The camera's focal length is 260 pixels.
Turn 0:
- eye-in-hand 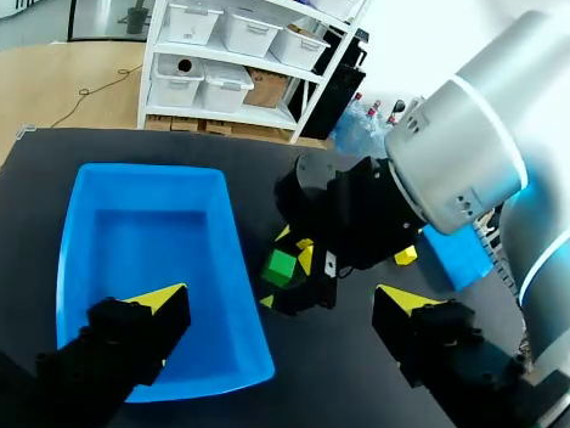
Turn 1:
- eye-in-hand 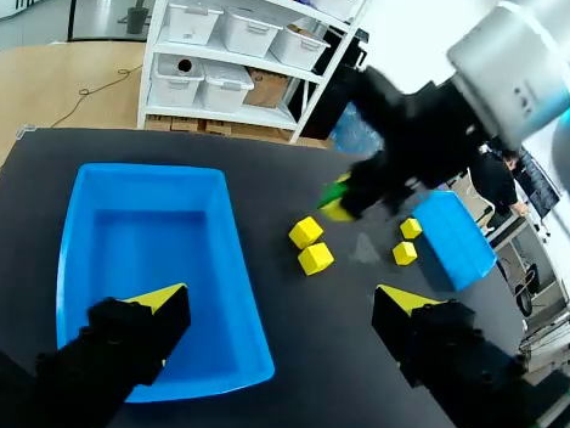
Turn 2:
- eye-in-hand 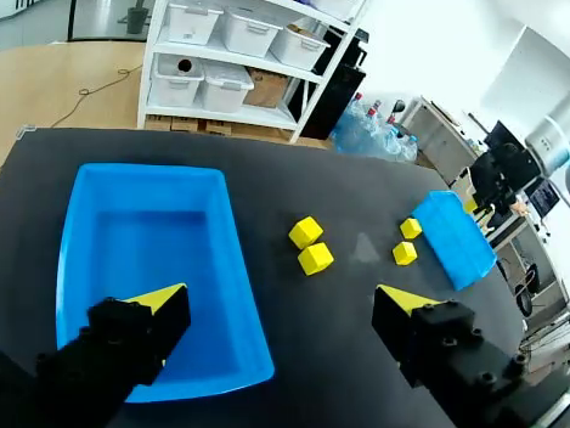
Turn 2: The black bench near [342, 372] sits 264 millimeters from the camera.
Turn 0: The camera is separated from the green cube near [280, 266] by 296 millimeters.
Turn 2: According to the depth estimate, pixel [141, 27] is 1879 millimeters from the camera.
